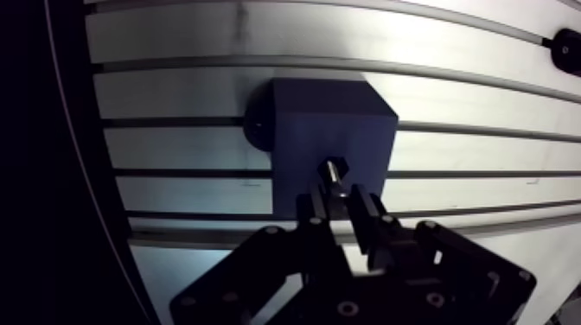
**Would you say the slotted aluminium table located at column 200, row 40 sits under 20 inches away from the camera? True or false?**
True

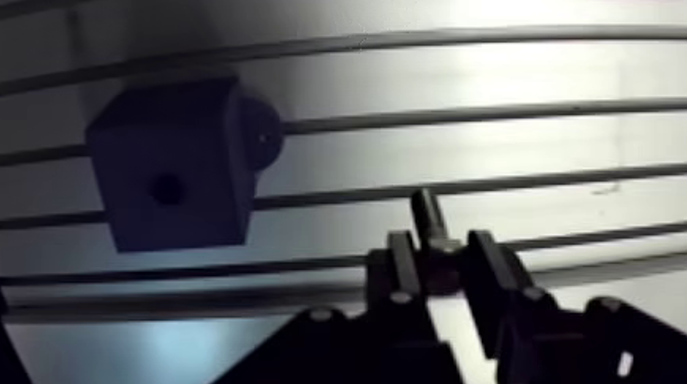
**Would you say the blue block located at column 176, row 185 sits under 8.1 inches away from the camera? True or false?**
False

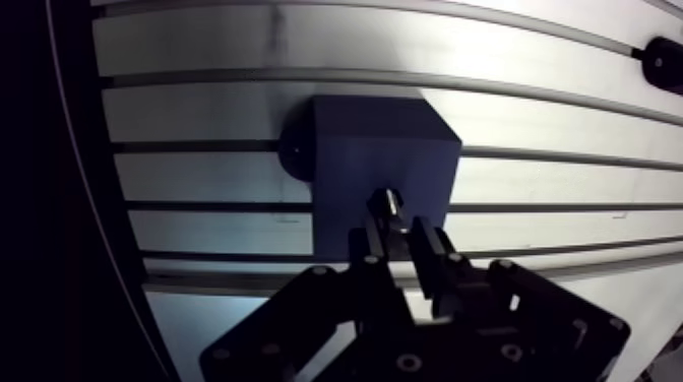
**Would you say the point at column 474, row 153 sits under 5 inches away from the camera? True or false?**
False

